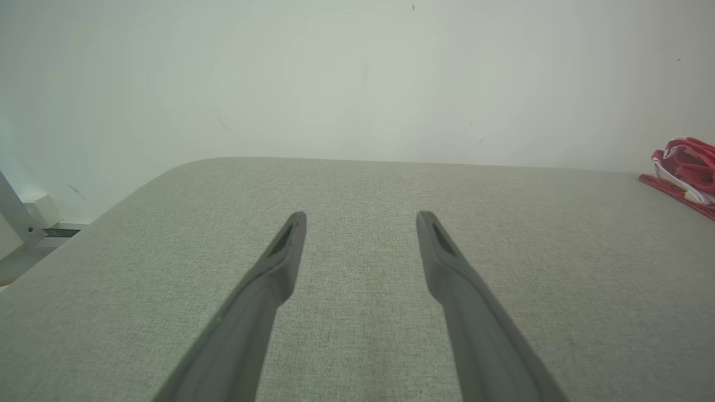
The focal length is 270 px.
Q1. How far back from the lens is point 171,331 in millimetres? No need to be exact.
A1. Around 198 millimeters.

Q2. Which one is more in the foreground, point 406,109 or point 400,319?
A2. Point 400,319.

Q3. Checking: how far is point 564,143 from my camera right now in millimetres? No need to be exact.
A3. Around 622 millimeters.

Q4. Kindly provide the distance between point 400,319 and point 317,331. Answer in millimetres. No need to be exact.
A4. Around 64 millimeters.

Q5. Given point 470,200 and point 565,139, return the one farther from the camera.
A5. Point 565,139.

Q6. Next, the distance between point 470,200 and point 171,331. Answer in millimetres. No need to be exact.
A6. Around 341 millimeters.

